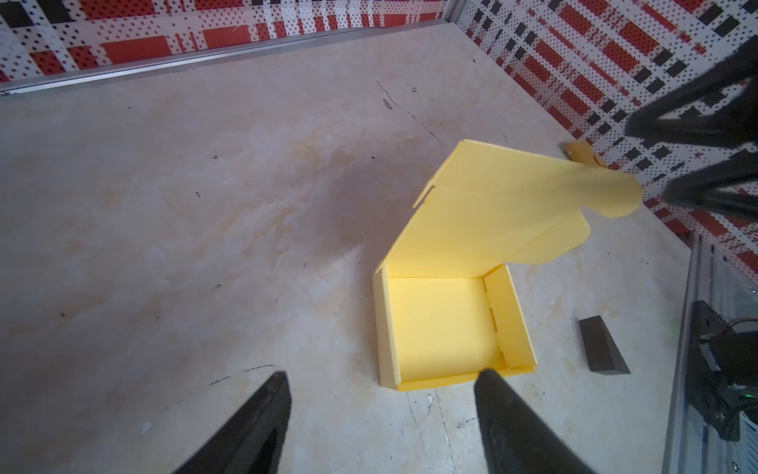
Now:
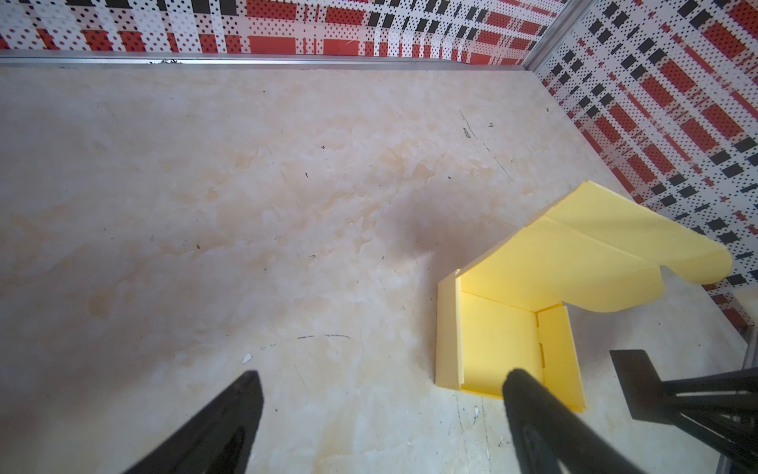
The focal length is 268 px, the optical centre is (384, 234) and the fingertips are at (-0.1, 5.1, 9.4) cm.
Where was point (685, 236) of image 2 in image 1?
[590, 175]
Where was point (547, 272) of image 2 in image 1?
[471, 241]
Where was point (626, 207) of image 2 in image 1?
[518, 160]
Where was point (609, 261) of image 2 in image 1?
[529, 214]
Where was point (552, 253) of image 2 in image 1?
[466, 222]
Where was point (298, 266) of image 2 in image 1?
[200, 302]
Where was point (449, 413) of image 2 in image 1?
[400, 411]
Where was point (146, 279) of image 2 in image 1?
out of view
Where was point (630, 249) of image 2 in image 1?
[544, 198]
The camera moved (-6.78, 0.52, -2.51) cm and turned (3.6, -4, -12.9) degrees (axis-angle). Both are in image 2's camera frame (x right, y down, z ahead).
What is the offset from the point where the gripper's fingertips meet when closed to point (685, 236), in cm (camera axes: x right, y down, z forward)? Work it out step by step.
Same point in image 1: (590, 175)
Lens distortion: small
Corrected for the turn = (590, 175) rotated by (-3.6, 4, 12.9) degrees = (627, 241)
Disparity in x = 627 - 685 = -58 px
Pixels from centre = 627 - 384 = 243 px
Depth = (focal length × move right - pixels from centre × move ahead) / disparity = (268 × (-6.78) - 243 × (-2.51)) / (-58) = (-1817.04 - (-609.93)) / (-58) = -1207.11 / (-58) = 20.8 cm
Right of the camera = (x - centre x) × depth / focal length = (685 - 384) × 20.8 / 268 = 23.4 cm
Down from the camera = (y - centre y) × depth / focal length = (236 - 234) × 20.8 / 268 = 0.2 cm
Offset = (right, down, depth) - fingertips = (23.4, 0.2, 20.8) - (-0.1, 5.1, 9.4) = (23.5, -4.9, 11.4) cm
Would closing now pinch that exact spot? no
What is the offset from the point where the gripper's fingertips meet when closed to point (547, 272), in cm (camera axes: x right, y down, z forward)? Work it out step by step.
Same point in image 1: (471, 241)
Lens distortion: small
Corrected for the turn = (471, 241) rotated by (-3.6, 4, 12.9) degrees = (487, 280)
Disparity in x = 487 - 547 = -60 px
Pixels from centre = 487 - 384 = 103 px
Depth = (focal length × move right - pixels from centre × move ahead) / disparity = (268 × (-6.78) - 103 × (-2.51)) / (-60) = (-1817.04 - (-258.53)) / (-60) = -1558.51 / (-60) = 26.0 cm
Right of the camera ≈ 15.8 cm
Down from the camera ≈ 3.5 cm
Offset = (right, down, depth) - fingertips = (15.8, 3.5, 26.0) - (-0.1, 5.1, 9.4) = (15.9, -1.6, 16.6) cm
Would closing now pinch that exact spot? no
